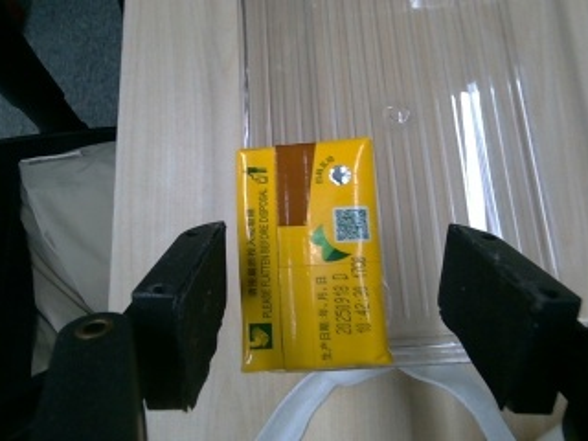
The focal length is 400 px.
* **straight-line distance the yellow drink carton at column 315, row 252 to the spot at column 39, row 366:** 30 centimeters.
* **the spot at column 195, row 74 camera distance:** 25 centimeters.
* **nearer to lens (the spot at column 57, row 149 / the yellow drink carton at column 315, row 252):** The yellow drink carton at column 315, row 252.
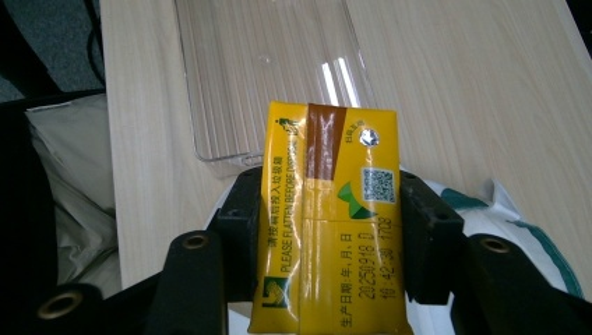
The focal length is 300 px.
* **straight-line distance the spot at column 571, row 222 to the spot at column 56, row 108:** 66 centimeters.
* **the spot at column 370, row 295 camera distance:** 7 centimeters.
* **nearer to lens (the spot at column 56, row 108 / the spot at column 457, row 272):** The spot at column 457, row 272.
